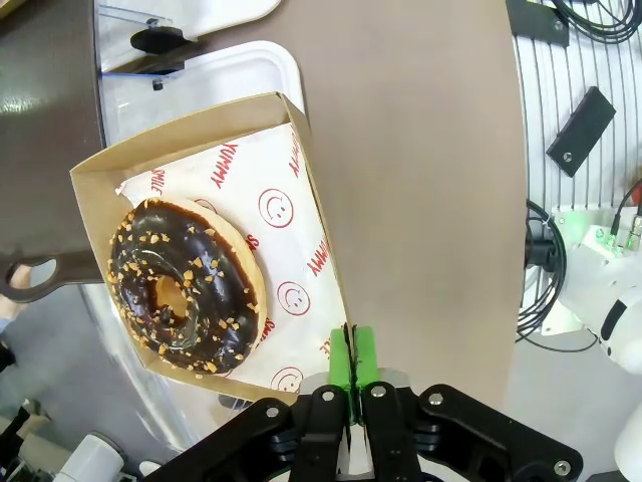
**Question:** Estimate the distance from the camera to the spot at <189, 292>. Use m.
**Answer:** 0.14

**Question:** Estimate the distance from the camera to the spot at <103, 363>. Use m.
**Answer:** 1.88

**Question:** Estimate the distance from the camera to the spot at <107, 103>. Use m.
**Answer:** 0.39

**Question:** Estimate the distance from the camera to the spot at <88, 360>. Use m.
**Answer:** 1.92

